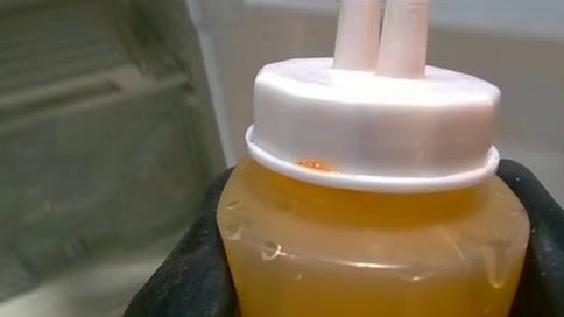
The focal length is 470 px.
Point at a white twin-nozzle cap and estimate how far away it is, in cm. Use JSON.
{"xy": [362, 119], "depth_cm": 5.6}
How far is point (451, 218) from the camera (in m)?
0.061
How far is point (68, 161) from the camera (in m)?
0.515
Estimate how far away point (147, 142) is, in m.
0.554
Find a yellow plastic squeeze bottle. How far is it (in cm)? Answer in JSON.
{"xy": [373, 230], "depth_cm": 5.8}
